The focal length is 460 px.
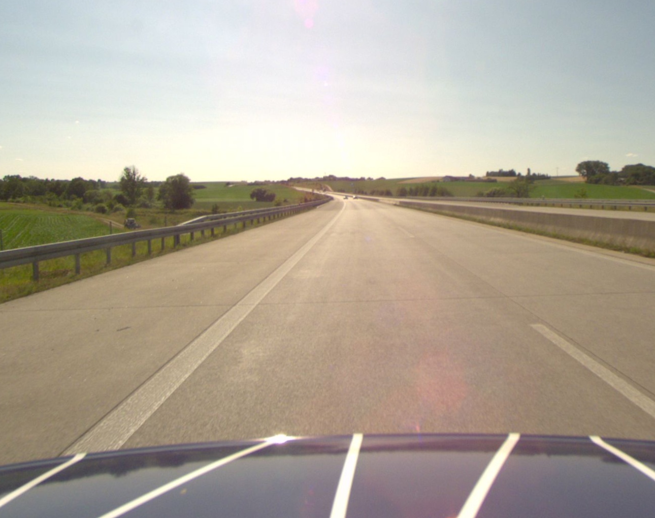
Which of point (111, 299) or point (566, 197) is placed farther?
point (566, 197)

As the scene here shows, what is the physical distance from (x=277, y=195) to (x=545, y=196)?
143 ft

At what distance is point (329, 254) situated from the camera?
13.5 meters

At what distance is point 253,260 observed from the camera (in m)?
12.9

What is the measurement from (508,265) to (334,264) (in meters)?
4.08

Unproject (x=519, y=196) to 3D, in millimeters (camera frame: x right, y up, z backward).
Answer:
(26646, 8597, -61612)

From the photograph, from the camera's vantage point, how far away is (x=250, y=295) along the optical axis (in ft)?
27.5

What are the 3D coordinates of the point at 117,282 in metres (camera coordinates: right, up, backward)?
(-4.39, -0.46, -10.24)

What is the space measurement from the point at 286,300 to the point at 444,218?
23558 mm

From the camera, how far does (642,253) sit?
10.3m

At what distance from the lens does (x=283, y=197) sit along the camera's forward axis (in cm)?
7850

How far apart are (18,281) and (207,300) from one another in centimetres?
663

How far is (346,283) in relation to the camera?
8.93 m

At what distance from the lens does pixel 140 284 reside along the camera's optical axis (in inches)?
392

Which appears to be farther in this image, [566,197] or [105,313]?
[566,197]

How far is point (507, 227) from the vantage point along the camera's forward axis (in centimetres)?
1958

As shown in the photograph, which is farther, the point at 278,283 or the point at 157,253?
the point at 157,253

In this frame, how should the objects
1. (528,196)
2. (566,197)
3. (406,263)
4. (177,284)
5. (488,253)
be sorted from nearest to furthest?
(177,284), (406,263), (488,253), (566,197), (528,196)

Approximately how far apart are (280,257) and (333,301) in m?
5.97

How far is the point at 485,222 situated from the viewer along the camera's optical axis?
23.1 meters

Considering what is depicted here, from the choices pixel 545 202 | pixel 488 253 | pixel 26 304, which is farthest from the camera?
pixel 545 202

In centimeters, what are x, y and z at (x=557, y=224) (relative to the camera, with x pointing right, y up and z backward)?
(790, 116, -1529)

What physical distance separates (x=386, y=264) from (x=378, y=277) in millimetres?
1634
